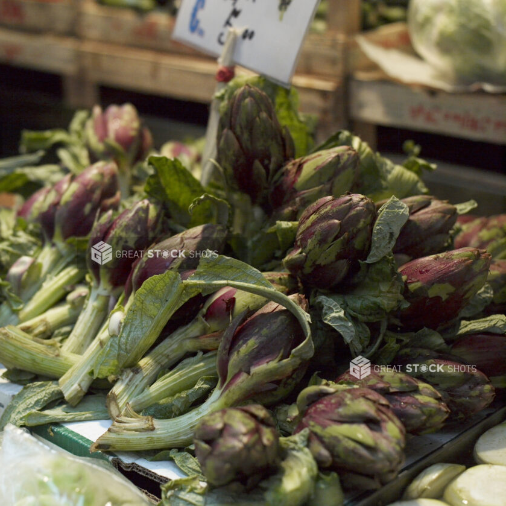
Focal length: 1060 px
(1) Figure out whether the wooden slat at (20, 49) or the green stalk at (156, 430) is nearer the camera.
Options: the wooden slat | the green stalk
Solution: the green stalk
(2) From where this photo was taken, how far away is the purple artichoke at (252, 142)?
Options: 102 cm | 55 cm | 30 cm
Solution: 102 cm
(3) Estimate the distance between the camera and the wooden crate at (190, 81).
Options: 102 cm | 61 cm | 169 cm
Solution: 169 cm
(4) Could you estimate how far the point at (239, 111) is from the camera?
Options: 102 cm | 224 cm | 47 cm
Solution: 102 cm
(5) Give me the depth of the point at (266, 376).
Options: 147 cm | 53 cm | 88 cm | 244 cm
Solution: 88 cm
